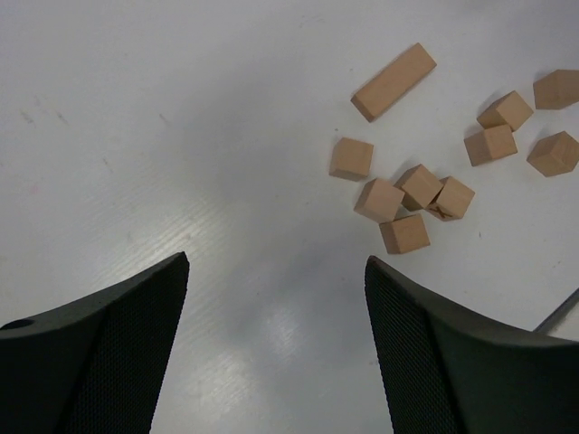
> Which way in the image should the cube at [554, 157] be dragged so it ends up nearer the elongated block at [414, 63], left or right?
Left.
> In a horizontally mirrored copy of this shot, the elongated block at [414, 63] sits on which side of the cube at [554, 157], left or right?
Right.
> Reading the photo row by row from the bottom, which of the elongated block at [414, 63] or the cube at [554, 157] would you reach first?
The cube.
> If the photo were read like a map with north at the top, which of the elongated block at [414, 63] or the cube at [554, 157] would be further south?
The cube.
